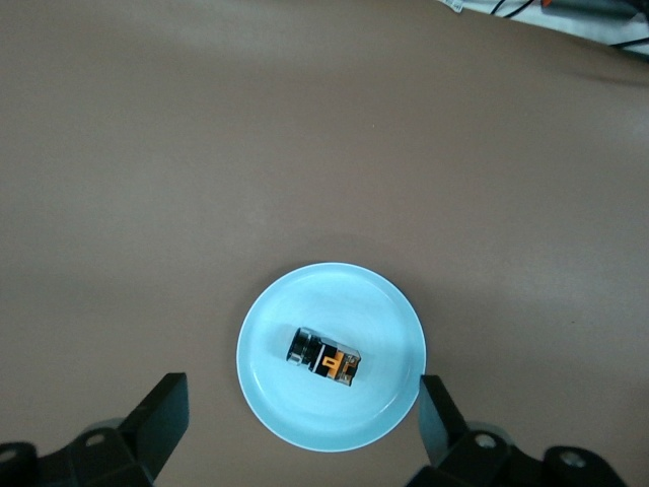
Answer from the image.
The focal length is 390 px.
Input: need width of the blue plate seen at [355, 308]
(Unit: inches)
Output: 7.4 in.
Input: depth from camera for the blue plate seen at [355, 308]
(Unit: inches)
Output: 15.9 in.
